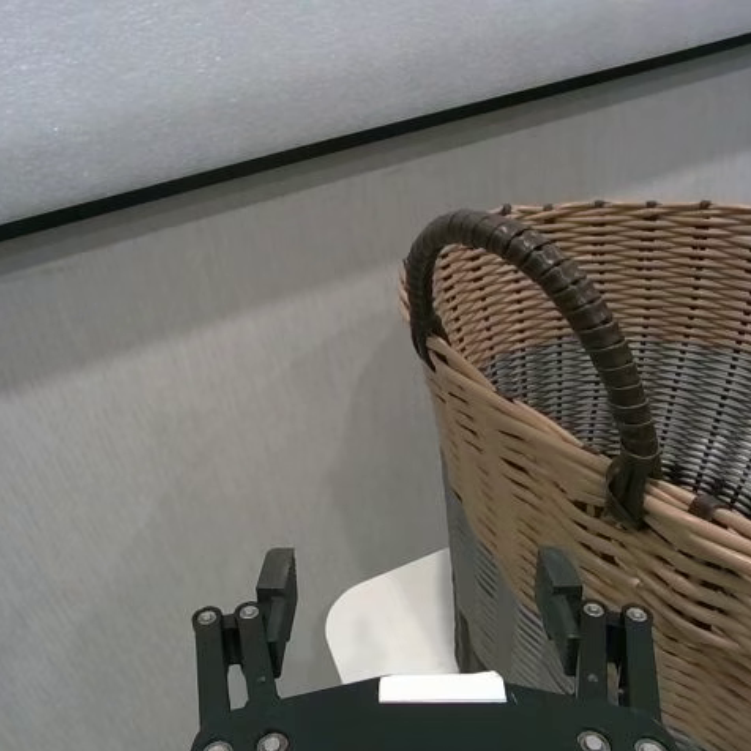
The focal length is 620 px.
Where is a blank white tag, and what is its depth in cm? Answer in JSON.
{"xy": [436, 687], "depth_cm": 11.0}
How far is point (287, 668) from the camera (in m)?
0.750
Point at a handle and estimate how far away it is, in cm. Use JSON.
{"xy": [519, 245], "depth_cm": 19.6}
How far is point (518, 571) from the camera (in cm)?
31.2
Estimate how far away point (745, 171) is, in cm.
76.5
